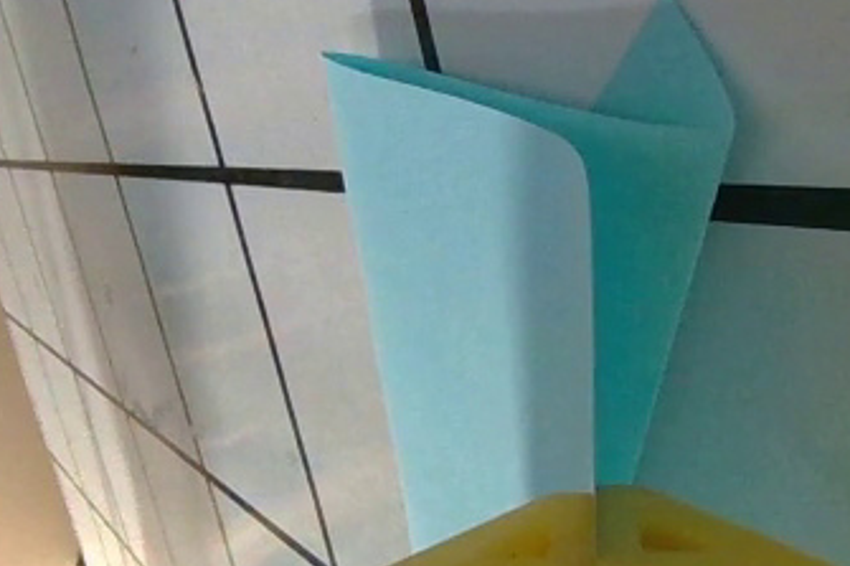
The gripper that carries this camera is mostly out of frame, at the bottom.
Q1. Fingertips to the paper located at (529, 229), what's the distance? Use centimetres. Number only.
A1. 4.2

